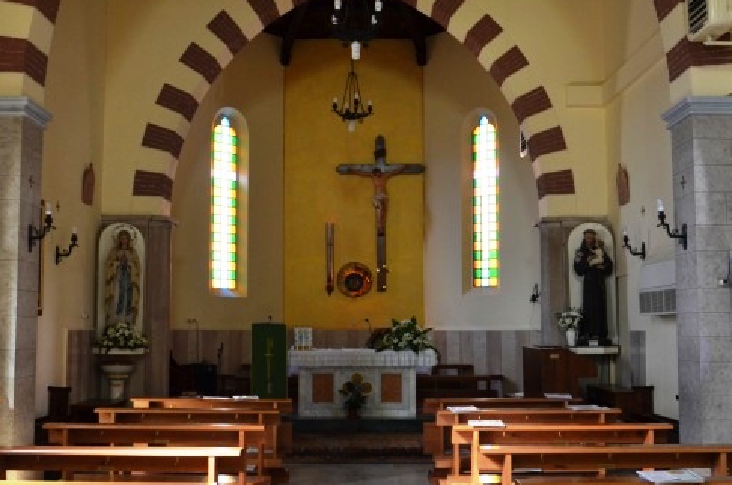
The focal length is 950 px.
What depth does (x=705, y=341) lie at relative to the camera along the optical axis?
27.8 ft

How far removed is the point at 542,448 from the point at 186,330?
11203 mm

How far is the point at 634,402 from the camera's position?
11001 mm

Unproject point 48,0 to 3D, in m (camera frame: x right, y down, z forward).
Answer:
(-3.01, -2.30, 9.01)

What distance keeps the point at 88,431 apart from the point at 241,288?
9.94 m

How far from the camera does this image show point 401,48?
17.7 m

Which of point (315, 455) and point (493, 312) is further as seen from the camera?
point (493, 312)

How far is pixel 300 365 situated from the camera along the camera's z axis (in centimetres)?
1286

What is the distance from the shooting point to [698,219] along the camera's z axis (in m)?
8.60

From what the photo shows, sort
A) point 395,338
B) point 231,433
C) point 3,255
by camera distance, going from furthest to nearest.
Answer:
point 395,338, point 3,255, point 231,433

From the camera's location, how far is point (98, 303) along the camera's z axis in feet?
39.7

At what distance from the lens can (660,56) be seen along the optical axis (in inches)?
424

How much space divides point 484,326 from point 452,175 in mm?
2819

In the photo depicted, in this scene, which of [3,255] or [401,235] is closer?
[3,255]

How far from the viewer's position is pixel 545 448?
5305mm

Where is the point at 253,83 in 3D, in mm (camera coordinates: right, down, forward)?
(-2017, -2854, 17048)

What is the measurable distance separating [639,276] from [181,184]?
7.69 m

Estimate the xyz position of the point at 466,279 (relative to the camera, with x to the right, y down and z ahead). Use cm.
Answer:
(177, 65, 1669)

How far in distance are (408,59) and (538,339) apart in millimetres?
6465

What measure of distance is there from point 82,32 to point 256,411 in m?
6.18

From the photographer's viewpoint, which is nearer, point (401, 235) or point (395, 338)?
point (395, 338)

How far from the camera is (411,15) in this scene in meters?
16.6

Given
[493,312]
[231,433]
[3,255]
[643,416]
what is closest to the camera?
[231,433]
